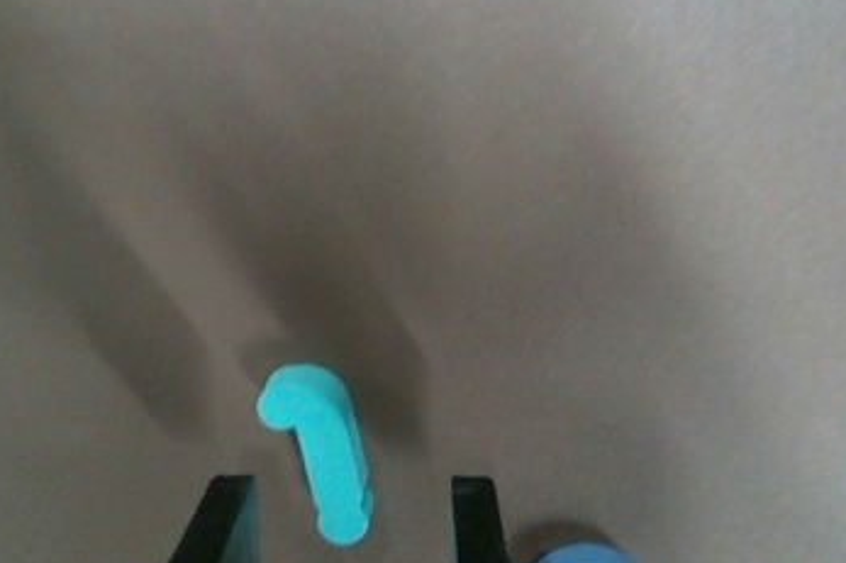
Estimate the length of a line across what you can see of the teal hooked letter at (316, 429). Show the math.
Physical size ≈ 3.3 cm
Edges: (283, 365), (367, 527)
Size in the image = √((367 − 283)² + (527 − 365)²) = 182 px
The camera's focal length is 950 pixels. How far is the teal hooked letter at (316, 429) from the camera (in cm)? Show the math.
Distance = focal length × physical size ÷ size in the image = 950 × 3.3 ÷ 182 = 17.2 cm
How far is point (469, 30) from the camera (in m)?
0.156
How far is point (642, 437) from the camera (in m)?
0.169
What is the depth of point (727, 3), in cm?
15.2
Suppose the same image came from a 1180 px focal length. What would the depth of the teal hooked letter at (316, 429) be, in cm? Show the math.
Distance = focal length × physical size ÷ size in the image = 1180 × 3.3 ÷ 182 = 21.4 cm
